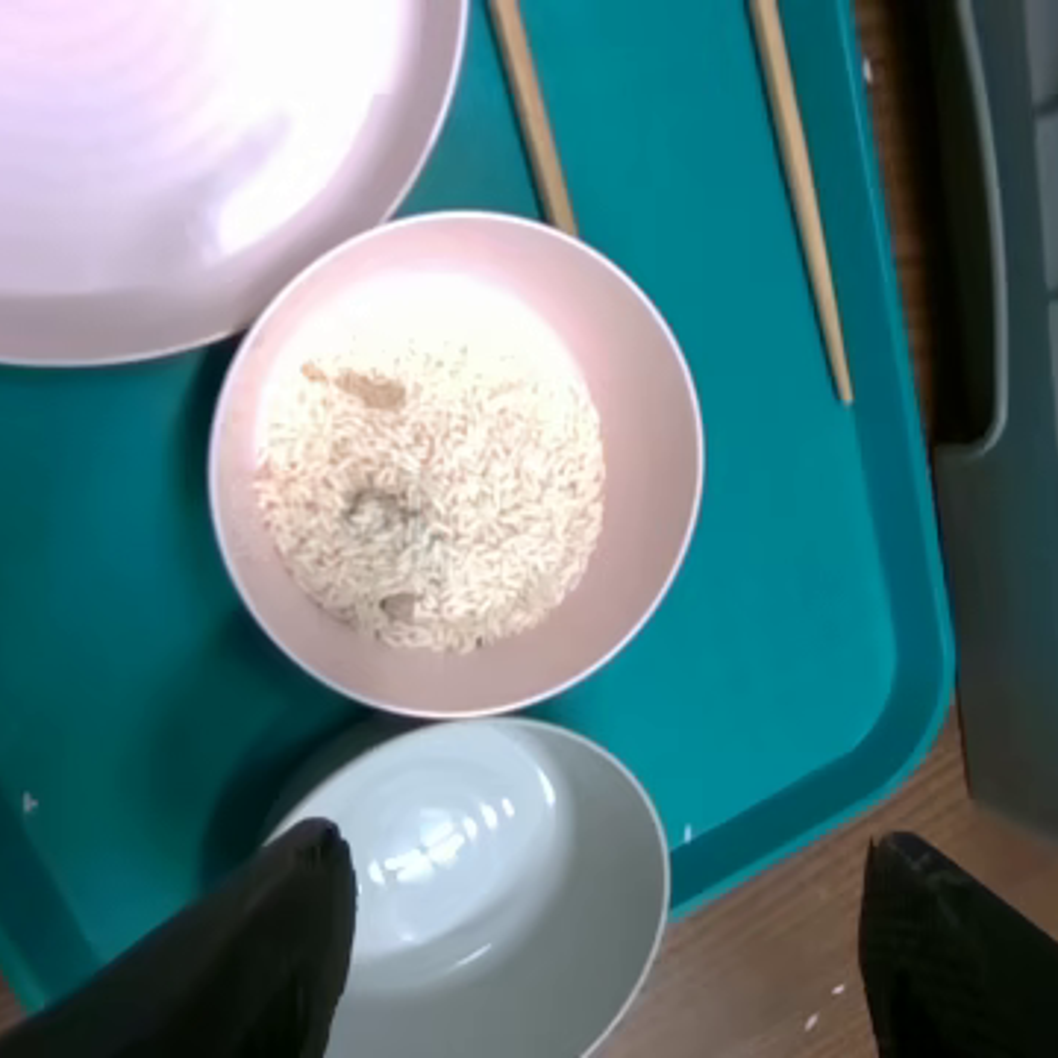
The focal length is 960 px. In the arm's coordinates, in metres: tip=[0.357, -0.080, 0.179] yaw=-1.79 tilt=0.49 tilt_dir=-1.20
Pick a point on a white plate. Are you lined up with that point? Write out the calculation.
White plate: at (54, 148)
Going straight down, the gripper lands at: (342, 549)
Error right in the image ≈ -0.058 m
Error up in the image ≈ 0.096 m
Image right, in the arm's axes = (cos(yaw), sin(yaw)) = (cos(-1.79), sin(-1.79)) = (-0.217, -0.976)
Image up, in the arm's axes = (-sin(yaw), cos(yaw)) = (0.976, -0.217)
Move = error right * image right + error up * image up = -0.058 * (-0.217, -0.976) + 0.096 * (0.976, -0.217) = (0.106, 0.036) m
Goal = tip + move = (0.357, -0.080) + (0.106, 0.036) = (0.463, -0.044) m
Length of the move = sqrt(0.106^2 + 0.036^2) = 0.112 m
Lined up (within 0.02 m)? 0.112 >= 0.02, so no
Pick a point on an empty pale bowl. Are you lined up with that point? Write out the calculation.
Empty pale bowl: at (477, 900)
Going straight down, the gripper lands at: (342, 549)
Error right in the image ≈ 0.039 m
Error up in the image ≈ -0.118 m
Image right, in the arm's axes = (cos(yaw), sin(yaw)) = (cos(-1.79), sin(-1.79)) = (-0.217, -0.976)
Image up, in the arm's axes = (-sin(yaw), cos(yaw)) = (0.976, -0.217)
Move = error right * image right + error up * image up = 0.039 * (-0.217, -0.976) + (-0.118) * (0.976, -0.217) = (-0.124, -0.012) m
Goal = tip + move = (0.357, -0.080) + (-0.124, -0.012) = (0.233, -0.092) m
Length of the move = sqrt((-0.124)^2 + (-0.012)^2) = 0.125 m
Lined up (within 0.02 m)? 0.125 >= 0.02, so no
